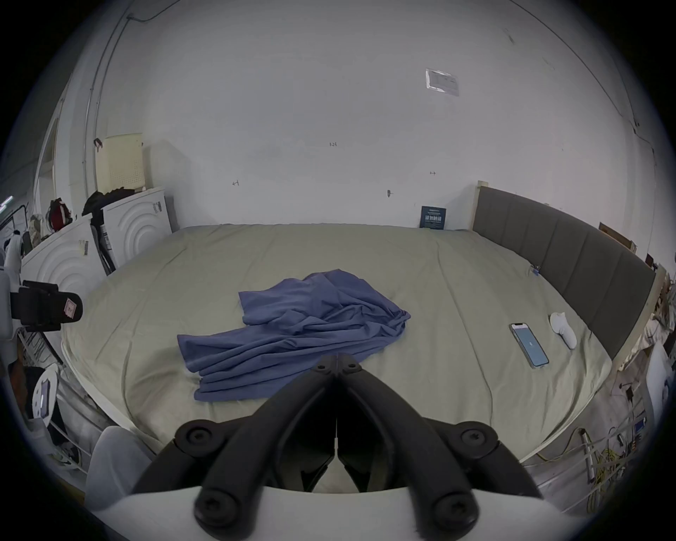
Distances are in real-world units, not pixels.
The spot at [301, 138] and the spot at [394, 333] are forty-five inches apart.
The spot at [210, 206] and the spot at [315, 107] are thirty-eight inches apart.
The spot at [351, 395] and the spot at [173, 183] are seventy inches apart.
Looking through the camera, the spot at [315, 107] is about thirty-five inches away.
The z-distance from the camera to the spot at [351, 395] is three inches.
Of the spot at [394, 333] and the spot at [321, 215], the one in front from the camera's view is the spot at [394, 333].
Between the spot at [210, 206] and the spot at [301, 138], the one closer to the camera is the spot at [301, 138].
